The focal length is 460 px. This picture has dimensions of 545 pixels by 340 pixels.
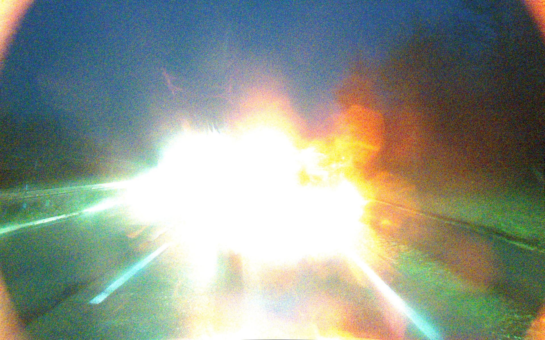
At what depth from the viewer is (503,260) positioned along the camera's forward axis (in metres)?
7.38

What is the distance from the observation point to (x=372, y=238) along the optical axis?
932cm

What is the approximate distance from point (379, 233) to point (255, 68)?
5248 mm

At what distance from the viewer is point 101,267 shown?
273 inches

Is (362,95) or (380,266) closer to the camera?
(380,266)

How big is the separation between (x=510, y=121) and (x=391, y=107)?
16893 mm

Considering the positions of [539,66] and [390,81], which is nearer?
[539,66]

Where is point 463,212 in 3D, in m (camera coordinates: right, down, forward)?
(6.32, 1.47, 15.57)

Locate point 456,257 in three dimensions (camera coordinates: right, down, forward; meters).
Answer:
(2.93, 1.41, 7.49)

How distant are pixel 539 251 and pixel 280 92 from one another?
5733 mm

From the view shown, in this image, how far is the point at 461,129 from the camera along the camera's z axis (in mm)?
20966

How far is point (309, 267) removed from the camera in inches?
253

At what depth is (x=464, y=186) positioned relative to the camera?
18.8m

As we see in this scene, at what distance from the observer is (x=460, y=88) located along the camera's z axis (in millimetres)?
22534

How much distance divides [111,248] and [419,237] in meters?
6.24

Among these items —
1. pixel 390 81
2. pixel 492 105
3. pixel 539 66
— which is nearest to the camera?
pixel 539 66

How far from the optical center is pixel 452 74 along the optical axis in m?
23.7

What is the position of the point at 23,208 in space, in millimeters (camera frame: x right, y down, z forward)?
(-7374, 1131, 13315)

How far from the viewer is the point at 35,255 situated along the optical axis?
7692 millimetres

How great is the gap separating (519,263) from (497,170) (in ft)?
37.1

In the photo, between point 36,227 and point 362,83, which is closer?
point 36,227

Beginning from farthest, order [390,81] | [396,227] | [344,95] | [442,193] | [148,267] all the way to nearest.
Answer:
[344,95] > [390,81] > [442,193] > [396,227] > [148,267]

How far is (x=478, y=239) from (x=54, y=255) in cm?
814
